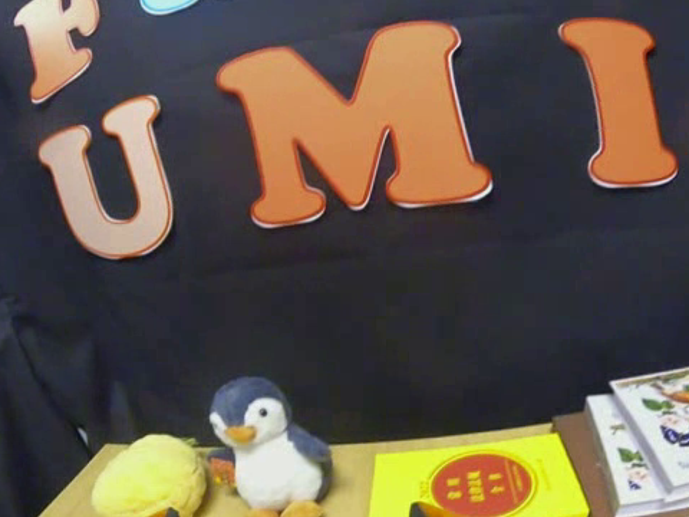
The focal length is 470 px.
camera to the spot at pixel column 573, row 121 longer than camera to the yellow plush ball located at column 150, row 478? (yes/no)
yes
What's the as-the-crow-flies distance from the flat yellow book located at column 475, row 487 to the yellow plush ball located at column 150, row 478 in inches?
15.9 inches
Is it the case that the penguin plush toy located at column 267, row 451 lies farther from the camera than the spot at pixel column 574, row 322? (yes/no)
no
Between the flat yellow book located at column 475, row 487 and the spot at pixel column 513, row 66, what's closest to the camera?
the flat yellow book located at column 475, row 487
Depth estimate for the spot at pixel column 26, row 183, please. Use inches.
32.7 inches
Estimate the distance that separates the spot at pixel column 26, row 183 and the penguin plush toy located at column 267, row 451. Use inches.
31.8 inches
